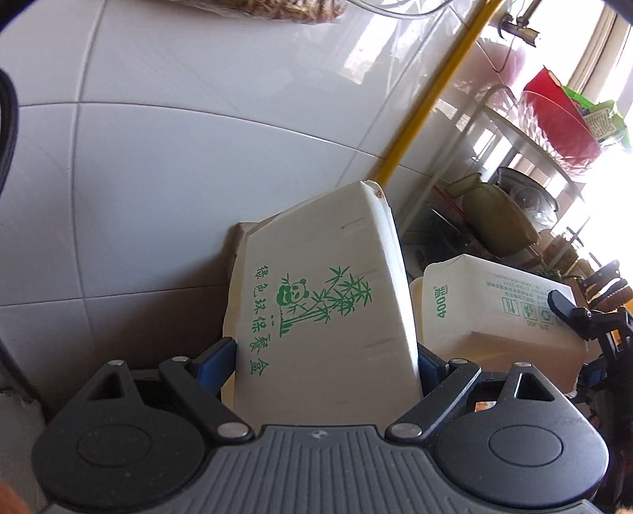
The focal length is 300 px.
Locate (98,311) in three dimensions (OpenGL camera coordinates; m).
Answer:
(-0.292, -0.053, -0.316)

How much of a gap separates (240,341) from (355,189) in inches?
3.60

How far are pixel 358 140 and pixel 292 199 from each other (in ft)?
0.372

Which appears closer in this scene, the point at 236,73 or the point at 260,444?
the point at 260,444

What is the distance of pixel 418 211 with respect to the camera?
0.515 meters

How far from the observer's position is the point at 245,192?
1.059 ft

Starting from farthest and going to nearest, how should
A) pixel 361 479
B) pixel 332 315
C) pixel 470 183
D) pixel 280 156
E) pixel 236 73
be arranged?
pixel 470 183, pixel 280 156, pixel 236 73, pixel 332 315, pixel 361 479

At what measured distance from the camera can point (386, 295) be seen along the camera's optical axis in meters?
0.109

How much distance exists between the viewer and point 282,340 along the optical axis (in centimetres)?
12.4

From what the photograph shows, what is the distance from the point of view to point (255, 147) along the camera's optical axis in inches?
11.17

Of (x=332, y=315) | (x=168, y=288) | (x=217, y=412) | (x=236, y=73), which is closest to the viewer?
(x=217, y=412)

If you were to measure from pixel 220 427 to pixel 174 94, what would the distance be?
250 millimetres

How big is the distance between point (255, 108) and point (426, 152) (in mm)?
294

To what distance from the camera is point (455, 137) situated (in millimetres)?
425

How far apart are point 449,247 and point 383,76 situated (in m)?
0.330

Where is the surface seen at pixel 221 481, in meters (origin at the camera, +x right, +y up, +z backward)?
(-0.018, -0.040, -0.044)

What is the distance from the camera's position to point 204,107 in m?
0.221

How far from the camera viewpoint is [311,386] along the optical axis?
4.31 inches

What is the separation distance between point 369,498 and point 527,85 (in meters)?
0.611

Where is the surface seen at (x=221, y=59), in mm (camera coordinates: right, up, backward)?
(-80, 179, -192)

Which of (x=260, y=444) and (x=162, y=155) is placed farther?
(x=162, y=155)

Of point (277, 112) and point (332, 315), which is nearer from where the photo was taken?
point (332, 315)

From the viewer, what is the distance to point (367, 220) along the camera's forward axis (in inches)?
4.99
